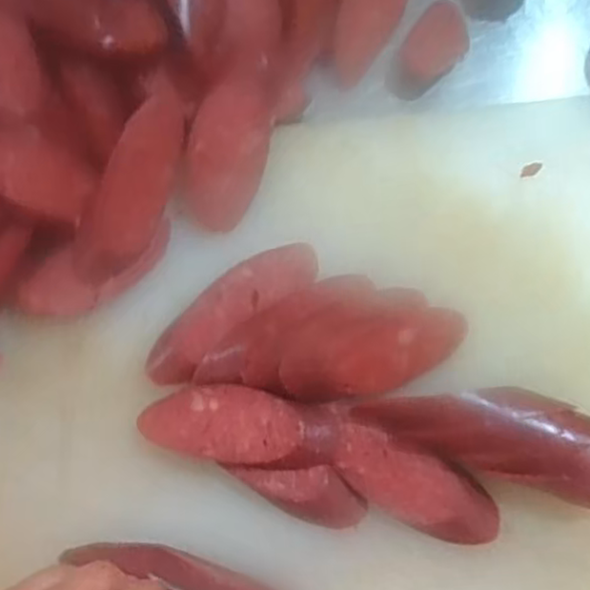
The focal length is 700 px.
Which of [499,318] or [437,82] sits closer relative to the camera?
[499,318]

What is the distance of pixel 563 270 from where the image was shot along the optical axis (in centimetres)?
36.5

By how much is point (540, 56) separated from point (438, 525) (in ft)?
0.939

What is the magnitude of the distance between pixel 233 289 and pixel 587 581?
0.219 metres

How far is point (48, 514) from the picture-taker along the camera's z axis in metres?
0.329

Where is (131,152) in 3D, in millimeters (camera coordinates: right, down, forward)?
(-79, -69, 339)

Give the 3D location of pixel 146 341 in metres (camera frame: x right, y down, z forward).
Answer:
(-0.077, 0.024, 0.359)

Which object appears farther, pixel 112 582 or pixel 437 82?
pixel 437 82

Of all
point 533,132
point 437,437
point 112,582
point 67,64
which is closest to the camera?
point 112,582

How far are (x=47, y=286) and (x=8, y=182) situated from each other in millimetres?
53

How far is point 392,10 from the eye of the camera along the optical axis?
43.4cm

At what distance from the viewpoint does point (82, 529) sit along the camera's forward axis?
1.073 ft

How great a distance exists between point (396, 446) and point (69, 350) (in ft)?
0.559

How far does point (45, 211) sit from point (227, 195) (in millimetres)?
92

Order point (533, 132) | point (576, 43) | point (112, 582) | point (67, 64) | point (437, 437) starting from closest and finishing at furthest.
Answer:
1. point (112, 582)
2. point (437, 437)
3. point (67, 64)
4. point (533, 132)
5. point (576, 43)

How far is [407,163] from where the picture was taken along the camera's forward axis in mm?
387

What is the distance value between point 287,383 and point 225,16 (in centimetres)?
19.8

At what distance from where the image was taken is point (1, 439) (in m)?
0.340

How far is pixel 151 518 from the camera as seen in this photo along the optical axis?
32.6 cm

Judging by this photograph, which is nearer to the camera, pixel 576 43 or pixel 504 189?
pixel 504 189

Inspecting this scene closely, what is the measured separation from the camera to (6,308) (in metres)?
0.353

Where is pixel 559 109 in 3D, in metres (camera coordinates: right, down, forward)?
(0.151, -0.106, 0.399)

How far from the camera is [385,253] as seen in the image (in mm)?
379
